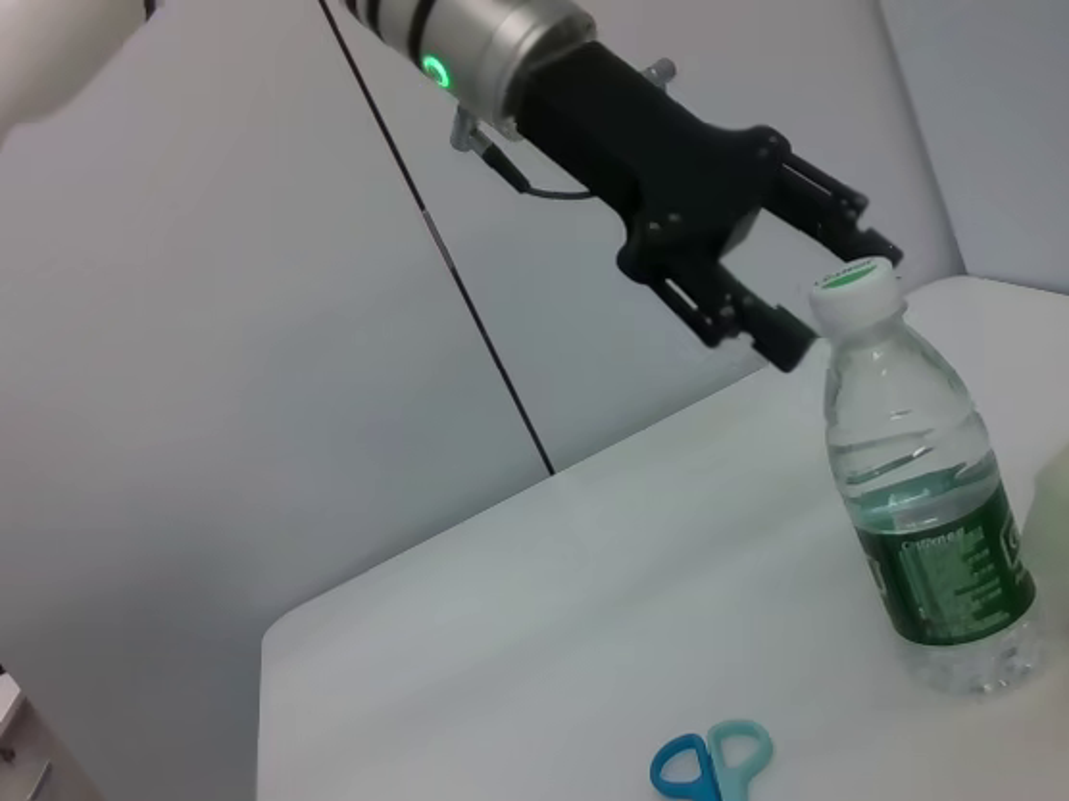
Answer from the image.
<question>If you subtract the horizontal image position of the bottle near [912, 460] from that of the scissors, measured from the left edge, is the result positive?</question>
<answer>no</answer>
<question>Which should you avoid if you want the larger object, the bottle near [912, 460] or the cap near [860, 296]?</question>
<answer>the cap</answer>
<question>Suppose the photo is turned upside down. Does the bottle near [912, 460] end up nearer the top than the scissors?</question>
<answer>no</answer>
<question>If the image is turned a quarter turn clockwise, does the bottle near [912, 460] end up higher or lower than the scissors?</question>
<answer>lower</answer>
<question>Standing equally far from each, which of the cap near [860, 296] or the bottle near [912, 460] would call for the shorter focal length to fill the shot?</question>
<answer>the bottle</answer>
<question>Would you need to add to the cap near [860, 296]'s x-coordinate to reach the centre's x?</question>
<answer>no</answer>
